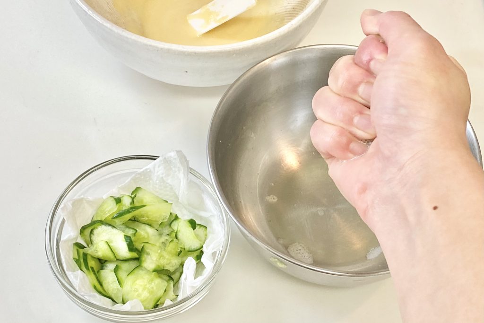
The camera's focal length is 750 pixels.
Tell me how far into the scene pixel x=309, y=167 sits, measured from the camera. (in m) 0.612 metres.
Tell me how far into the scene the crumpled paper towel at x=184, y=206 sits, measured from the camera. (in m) 0.536 metres.
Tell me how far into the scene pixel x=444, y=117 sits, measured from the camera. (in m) 0.428 metres.
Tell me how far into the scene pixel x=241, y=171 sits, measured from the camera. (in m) 0.590 metres.
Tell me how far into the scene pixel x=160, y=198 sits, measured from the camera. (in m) 0.530 metres.
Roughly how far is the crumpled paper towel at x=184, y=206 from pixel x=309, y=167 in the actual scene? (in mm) 125 millimetres.
